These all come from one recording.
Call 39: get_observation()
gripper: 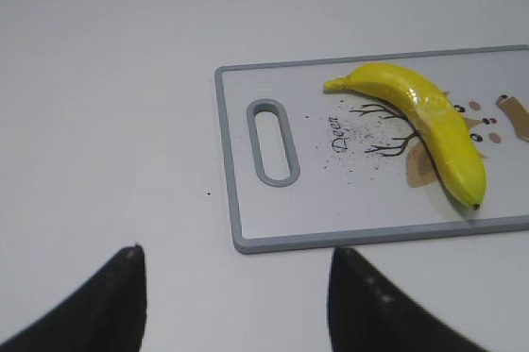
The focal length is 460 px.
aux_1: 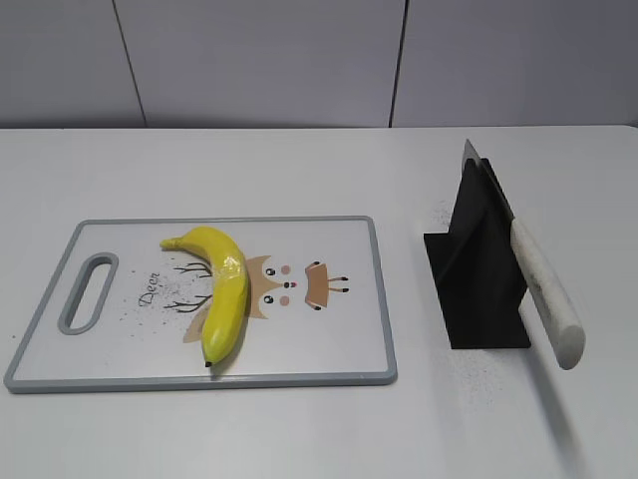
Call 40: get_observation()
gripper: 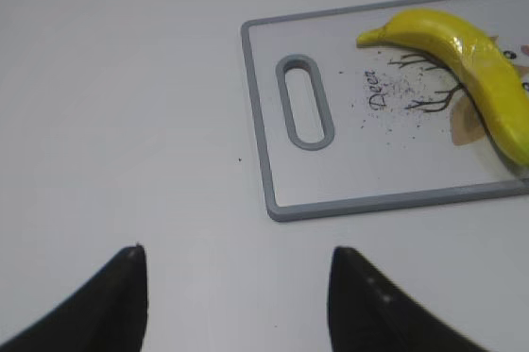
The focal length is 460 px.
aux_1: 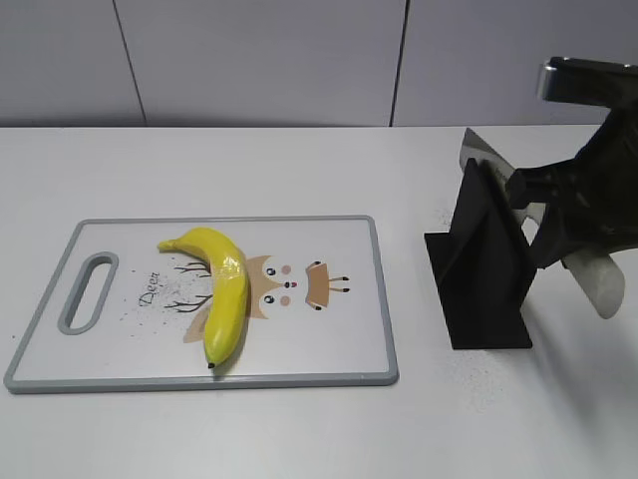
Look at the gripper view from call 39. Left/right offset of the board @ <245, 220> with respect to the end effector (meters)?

0.010 m right

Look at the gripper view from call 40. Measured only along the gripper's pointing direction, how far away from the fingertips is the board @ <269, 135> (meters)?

0.288 m

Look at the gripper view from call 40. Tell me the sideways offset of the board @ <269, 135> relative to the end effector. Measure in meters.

0.032 m right

